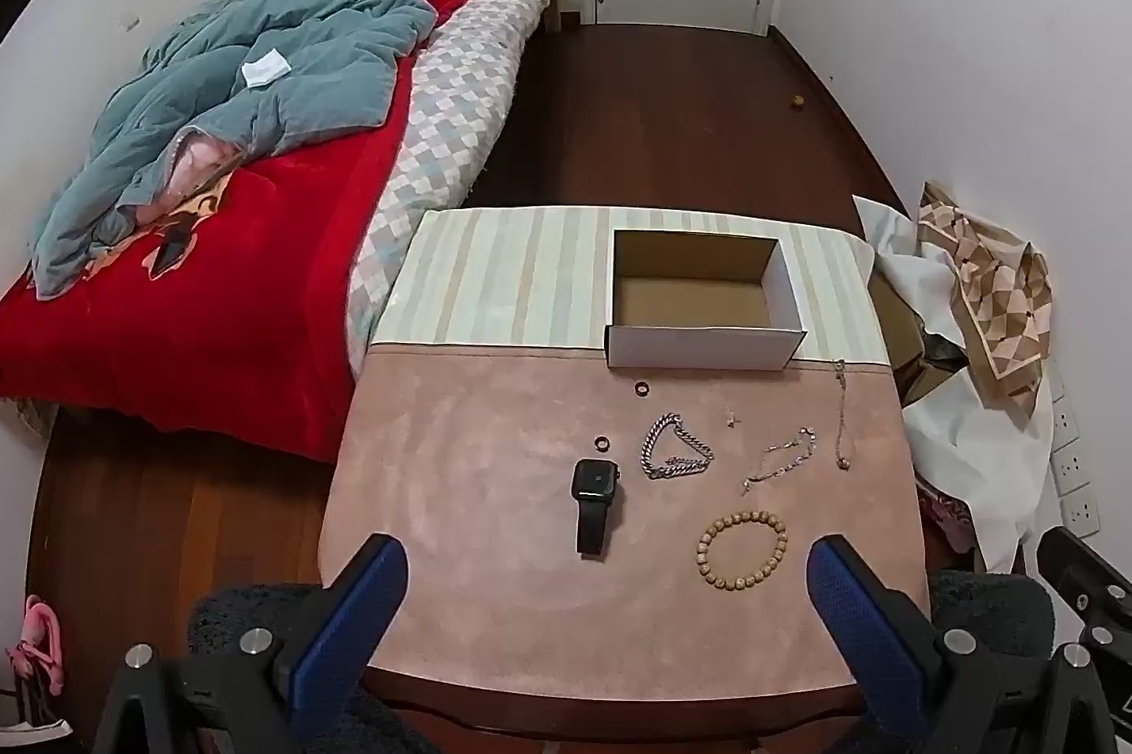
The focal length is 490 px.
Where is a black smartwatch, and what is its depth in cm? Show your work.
Location: (594, 481)
Edge pixels: (583, 553), (598, 460)
Size in the image = √((598 - 583)² + (553 - 460)²) = 94 px
True size ≈ 7.7 cm
Depth = focal length · true size / size in the image = 490 · 7.7 / 94 = 40.1 cm
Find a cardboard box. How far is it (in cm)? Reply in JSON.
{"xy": [690, 299], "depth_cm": 51.1}
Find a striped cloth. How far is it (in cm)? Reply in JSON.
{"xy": [523, 278], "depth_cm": 52.5}
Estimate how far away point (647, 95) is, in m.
1.51
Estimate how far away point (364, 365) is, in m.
0.48
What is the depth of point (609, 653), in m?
0.35
